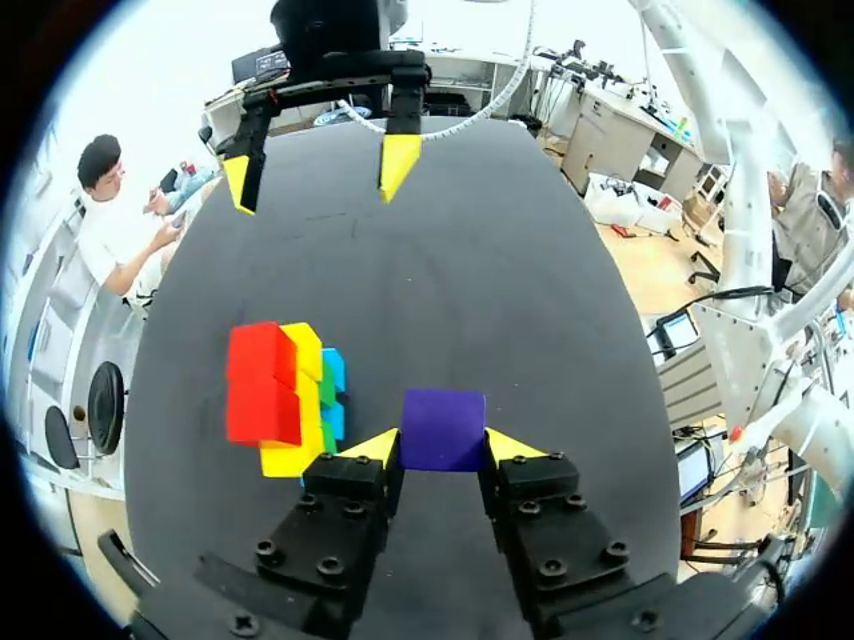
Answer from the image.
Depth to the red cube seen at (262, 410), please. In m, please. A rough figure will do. It's 0.11 m away.
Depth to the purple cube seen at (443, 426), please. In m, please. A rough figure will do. It's 0.10 m away.
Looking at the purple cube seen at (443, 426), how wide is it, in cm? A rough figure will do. It's about 3 cm across.
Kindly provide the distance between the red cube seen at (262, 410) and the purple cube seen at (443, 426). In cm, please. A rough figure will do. About 8 cm, straight-line.
